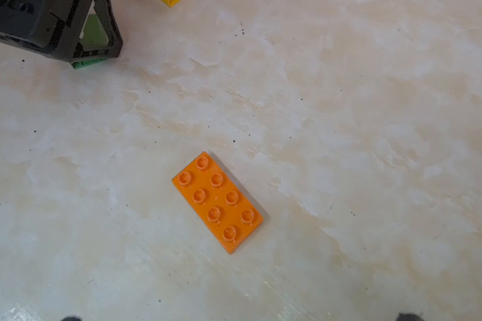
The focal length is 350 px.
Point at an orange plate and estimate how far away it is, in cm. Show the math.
Position in the image: (217, 199)
Edges: (186, 166), (247, 236)
Size in pixels = sqrt((247 - 186)**2 + (236 - 166)**2) = 93 px
Physical size ~ 6.4 cm
Depth = focal length * physical size / size in pixels = 350 * 6.4 / 93 = 24.1 cm
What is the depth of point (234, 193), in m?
0.242
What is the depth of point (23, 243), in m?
0.248
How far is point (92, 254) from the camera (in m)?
0.243
